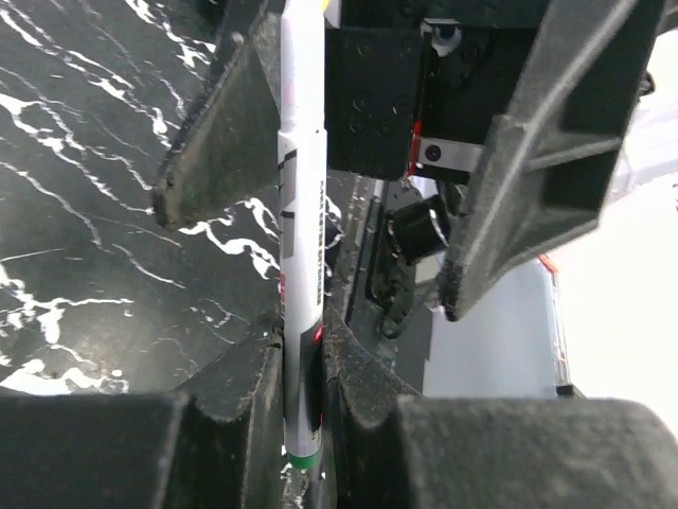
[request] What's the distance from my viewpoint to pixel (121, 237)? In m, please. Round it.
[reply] Close to 0.28 meters.
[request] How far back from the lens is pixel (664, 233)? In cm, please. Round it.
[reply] It's roughly 260 centimeters from the lens.
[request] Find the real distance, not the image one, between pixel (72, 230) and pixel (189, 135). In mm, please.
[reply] 186 millimeters
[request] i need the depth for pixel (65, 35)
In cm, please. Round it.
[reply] Roughly 29 centimeters from the viewpoint.
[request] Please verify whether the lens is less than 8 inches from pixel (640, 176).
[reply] No.
